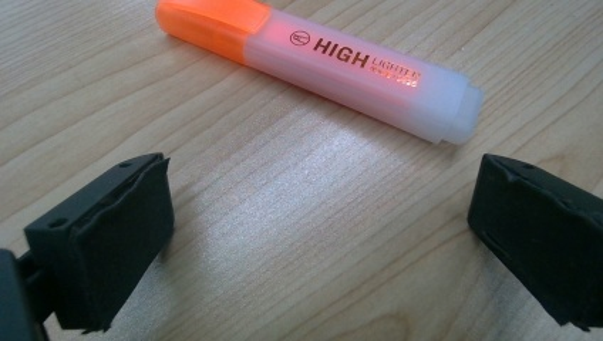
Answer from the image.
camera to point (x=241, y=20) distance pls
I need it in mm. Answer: 109
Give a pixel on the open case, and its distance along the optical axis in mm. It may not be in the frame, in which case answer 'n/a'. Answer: n/a
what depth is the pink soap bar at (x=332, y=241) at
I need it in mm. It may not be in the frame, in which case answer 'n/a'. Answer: n/a
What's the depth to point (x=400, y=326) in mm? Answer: 85
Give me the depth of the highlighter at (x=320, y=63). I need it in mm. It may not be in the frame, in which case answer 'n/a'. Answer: 103
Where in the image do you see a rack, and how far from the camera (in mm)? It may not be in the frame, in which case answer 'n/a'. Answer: n/a
